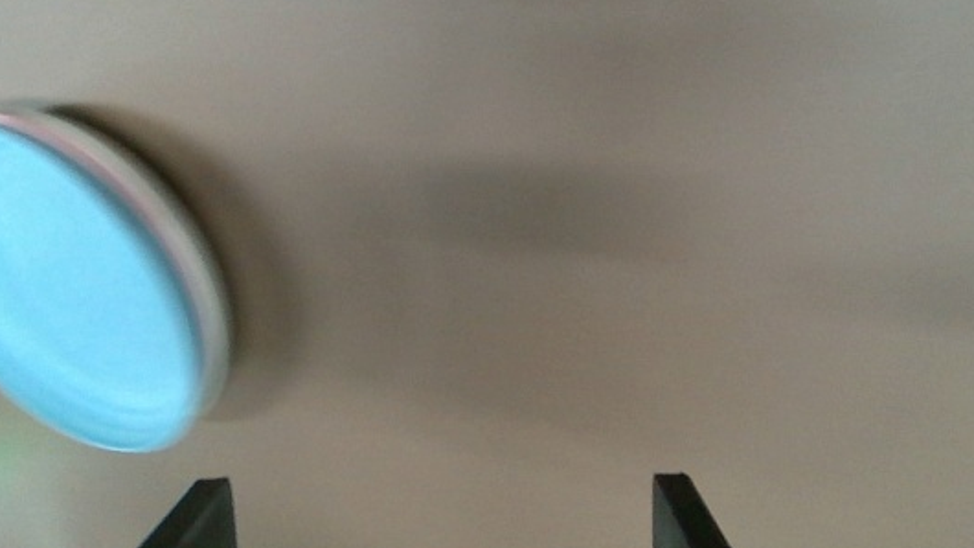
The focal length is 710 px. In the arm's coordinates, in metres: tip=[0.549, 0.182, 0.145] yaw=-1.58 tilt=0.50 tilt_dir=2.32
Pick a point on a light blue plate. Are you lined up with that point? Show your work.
Light blue plate: at (50, 258)
Going straight down, the gripper lands at: (599, 223)
Offset right in the picture ≈ -0.289 m
Offset up in the picture ≈ -0.056 m
Picture right, in the arm's axes = (cos(yaw), sin(yaw)) = (cos(-1.58), sin(-1.58)) = (-0.009, -1.000)
Picture up, in the arm's axes = (-sin(yaw), cos(yaw)) = (1.000, -0.009)
Move = offset right × picture right + offset up × picture up = -0.289 × (-0.009, -1.000) + (-0.056) × (1.000, -0.009) = (-0.053, 0.290) m
Goal = tip + move = (0.549, 0.182) + (-0.053, 0.290) = (0.496, 0.472) m
Length of the move = √((-0.053)² + 0.290²) = 0.295 m
Lined up (within 0.02 m)? 0.295 ≥ 0.02, so no
